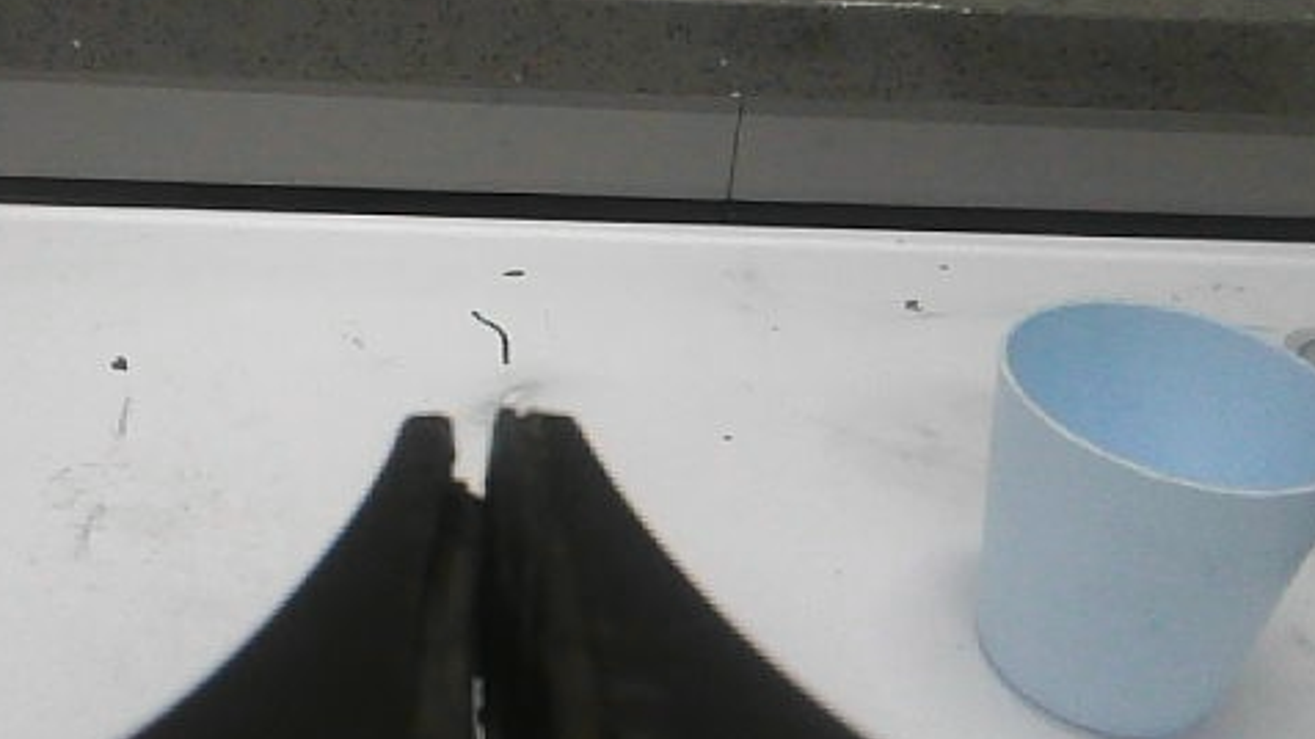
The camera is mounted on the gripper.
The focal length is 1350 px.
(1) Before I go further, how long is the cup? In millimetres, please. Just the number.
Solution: 103
